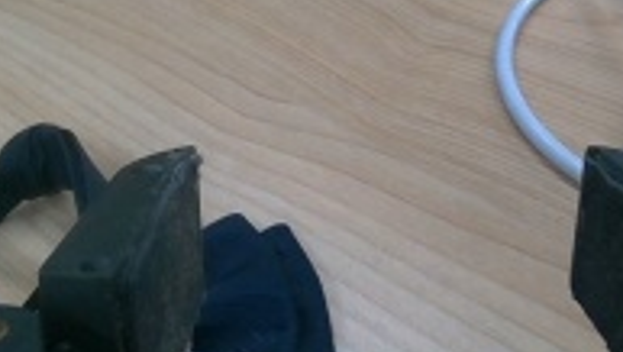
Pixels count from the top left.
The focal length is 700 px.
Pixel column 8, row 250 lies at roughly 199 millimeters from the camera.
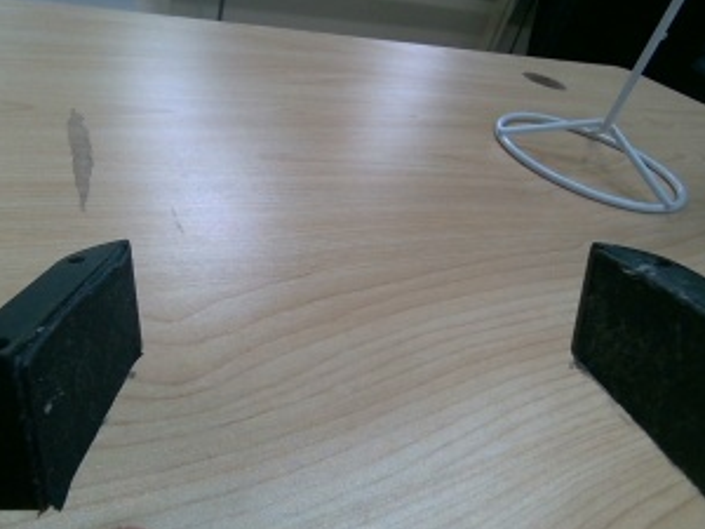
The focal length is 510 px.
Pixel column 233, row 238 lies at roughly 203 millimeters from the camera.
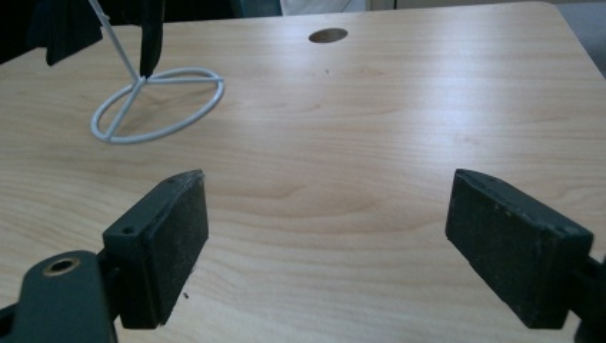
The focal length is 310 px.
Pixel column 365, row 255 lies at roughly 162 millimeters from the camera.
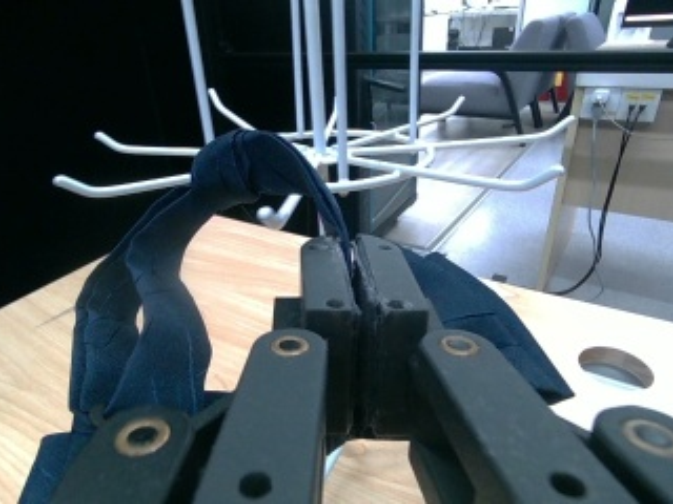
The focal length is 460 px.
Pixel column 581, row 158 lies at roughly 1326 millimeters from the camera.
